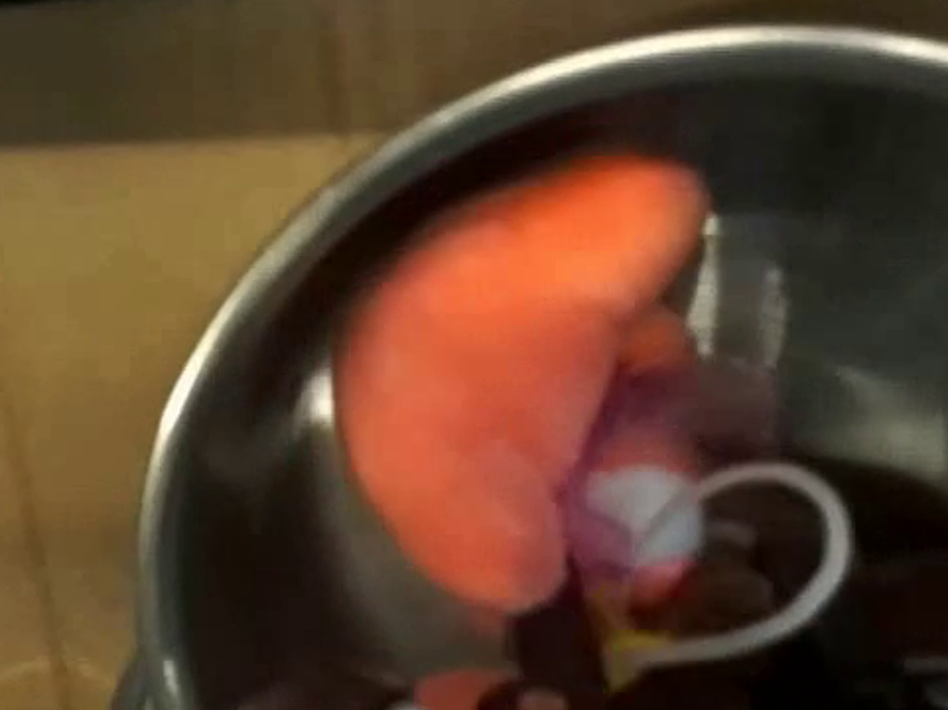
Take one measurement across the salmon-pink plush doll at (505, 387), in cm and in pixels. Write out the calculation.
Real size ≈ 4.1 cm
Endpoints: (337, 384), (688, 392)
Size in pixels = sqrt((688 - 337)^2 + (392 - 384)^2) = 351 px
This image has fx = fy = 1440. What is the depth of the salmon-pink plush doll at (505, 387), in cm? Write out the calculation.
Distance from the camera = focal length * real size / size in pixels = 1440 * 4.1 / 351 = 16.8 cm
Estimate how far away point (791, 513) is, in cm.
16.1
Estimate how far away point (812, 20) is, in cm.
17.5
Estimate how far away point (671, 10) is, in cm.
17.7
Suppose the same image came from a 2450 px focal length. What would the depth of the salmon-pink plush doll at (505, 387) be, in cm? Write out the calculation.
Distance from the camera = focal length * real size / size in pixels = 2450 * 4.1 / 351 = 28.6 cm
